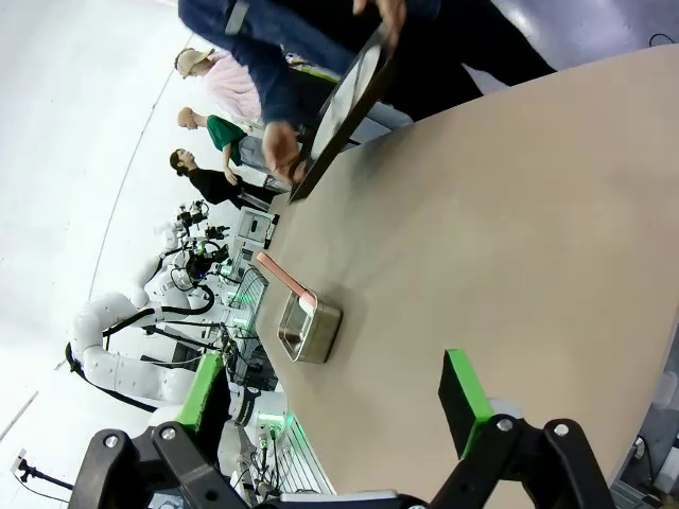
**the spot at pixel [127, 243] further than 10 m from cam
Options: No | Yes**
No

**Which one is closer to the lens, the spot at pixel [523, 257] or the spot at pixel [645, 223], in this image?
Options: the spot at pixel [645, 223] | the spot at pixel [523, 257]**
the spot at pixel [645, 223]

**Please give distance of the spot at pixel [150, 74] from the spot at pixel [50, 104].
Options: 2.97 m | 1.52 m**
1.52 m

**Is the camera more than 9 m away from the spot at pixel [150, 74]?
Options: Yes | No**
No

